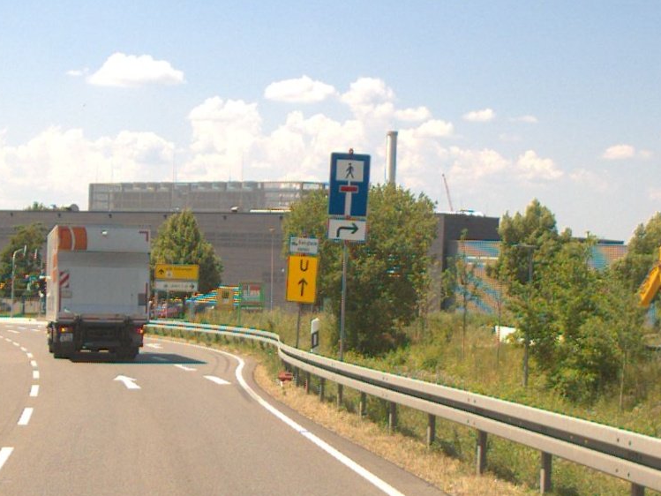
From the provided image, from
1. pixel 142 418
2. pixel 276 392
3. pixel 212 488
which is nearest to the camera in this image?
pixel 212 488

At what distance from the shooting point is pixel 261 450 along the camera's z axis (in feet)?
49.7

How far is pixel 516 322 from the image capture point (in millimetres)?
44163

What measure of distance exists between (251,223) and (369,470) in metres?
15.2

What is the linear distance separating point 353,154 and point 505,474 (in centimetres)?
881

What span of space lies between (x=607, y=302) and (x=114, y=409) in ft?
71.9

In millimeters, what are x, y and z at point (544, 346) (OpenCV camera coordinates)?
(6480, 2867, 44100)

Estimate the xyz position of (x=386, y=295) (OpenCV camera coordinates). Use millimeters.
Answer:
(2442, 1969, 62644)

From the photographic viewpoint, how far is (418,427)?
57.4ft

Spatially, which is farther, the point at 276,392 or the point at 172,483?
the point at 276,392

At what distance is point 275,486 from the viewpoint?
40.1 ft

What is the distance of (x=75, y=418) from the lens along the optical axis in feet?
62.7

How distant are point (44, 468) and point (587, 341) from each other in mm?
30552

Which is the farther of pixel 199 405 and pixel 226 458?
pixel 199 405

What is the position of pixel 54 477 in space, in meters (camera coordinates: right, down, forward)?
(-2.45, 1.95, 12.47)

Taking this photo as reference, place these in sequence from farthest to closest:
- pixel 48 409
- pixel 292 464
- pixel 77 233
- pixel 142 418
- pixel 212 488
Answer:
pixel 77 233
pixel 48 409
pixel 142 418
pixel 292 464
pixel 212 488

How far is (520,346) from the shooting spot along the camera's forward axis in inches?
1721

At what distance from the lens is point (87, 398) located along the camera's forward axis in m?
23.2

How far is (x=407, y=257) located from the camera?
62.9 m

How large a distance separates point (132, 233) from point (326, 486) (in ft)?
86.2

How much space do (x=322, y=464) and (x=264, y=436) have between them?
307 centimetres

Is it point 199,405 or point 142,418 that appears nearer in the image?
point 142,418

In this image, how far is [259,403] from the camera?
2246 cm
